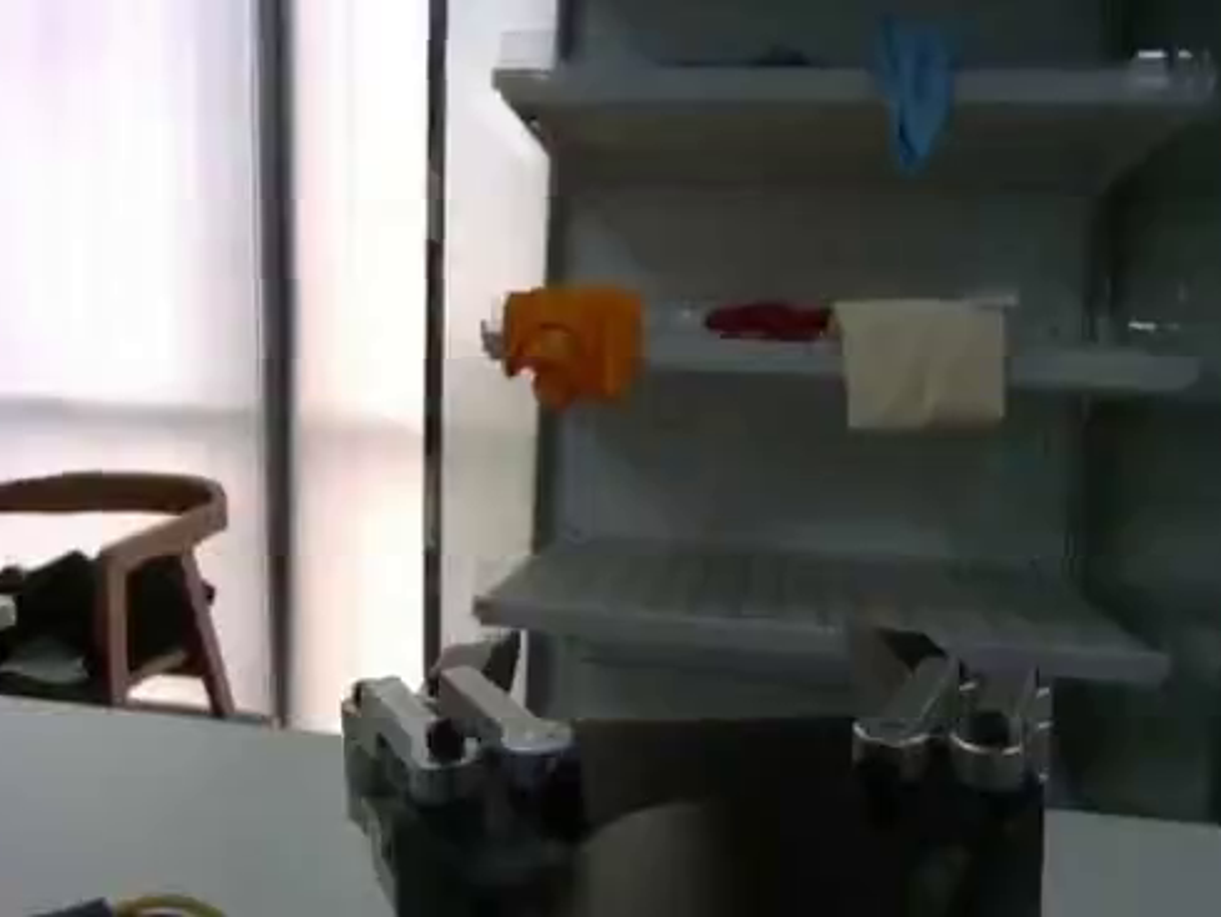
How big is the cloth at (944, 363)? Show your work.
Actual size ≈ 19.2 cm
Edges: (843, 363), (1002, 363)
Size in pixels = 1002 − 843 = 159 px
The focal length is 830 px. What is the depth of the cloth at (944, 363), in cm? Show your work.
Distance = focal length × actual size ÷ size in pixels = 830 × 19.2 ÷ 159 = 100.2 cm
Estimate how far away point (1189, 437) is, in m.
1.056
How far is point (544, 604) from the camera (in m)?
1.127
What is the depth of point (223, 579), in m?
1.915
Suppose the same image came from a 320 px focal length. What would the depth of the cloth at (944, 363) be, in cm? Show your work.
Distance = focal length × actual size ÷ size in pixels = 320 × 19.2 ÷ 159 = 38.6 cm
